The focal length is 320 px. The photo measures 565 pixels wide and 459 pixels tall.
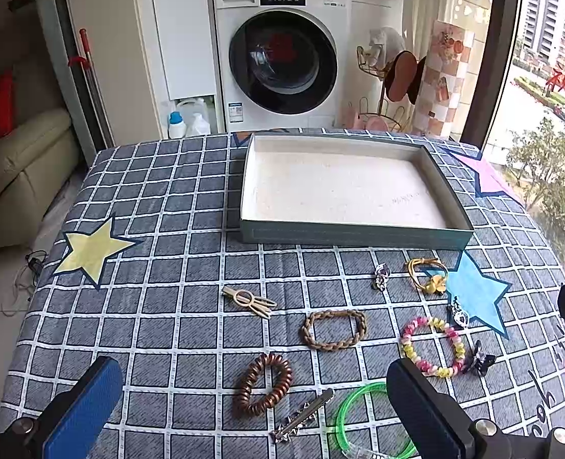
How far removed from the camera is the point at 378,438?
0.211m

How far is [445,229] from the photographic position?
34.2cm

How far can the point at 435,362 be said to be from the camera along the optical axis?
26.1 centimetres

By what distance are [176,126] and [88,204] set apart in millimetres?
1055

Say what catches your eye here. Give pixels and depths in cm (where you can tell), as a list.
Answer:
- shallow teal tray (350,238): 35.4 cm
- pink-yellow bead bracelet (433,346)
- brown coil hair tie (263,386)
- green bangle (371,430)
- silver hair clip (302,415): 22.1 cm
- washing machine (283,52): 121.1 cm

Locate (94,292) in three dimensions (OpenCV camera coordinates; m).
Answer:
(-0.212, 0.067, 0.306)

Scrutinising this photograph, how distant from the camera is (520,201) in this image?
47.1 cm

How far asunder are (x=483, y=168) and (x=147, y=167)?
24.56 inches

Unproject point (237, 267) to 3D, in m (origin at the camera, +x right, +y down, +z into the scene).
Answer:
(-0.049, 0.041, 0.338)

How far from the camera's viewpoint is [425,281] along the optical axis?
0.332 metres

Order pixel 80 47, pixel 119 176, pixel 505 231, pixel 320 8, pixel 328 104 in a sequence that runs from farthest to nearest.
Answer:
pixel 328 104 > pixel 320 8 > pixel 80 47 > pixel 119 176 > pixel 505 231

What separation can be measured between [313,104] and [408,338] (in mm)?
1221

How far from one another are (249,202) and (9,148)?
3.163 feet

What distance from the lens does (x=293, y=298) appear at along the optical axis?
311 millimetres

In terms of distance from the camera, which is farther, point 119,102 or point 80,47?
point 119,102

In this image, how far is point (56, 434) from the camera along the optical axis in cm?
5.3

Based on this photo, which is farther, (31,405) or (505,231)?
(505,231)

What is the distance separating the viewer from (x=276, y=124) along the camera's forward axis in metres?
1.569
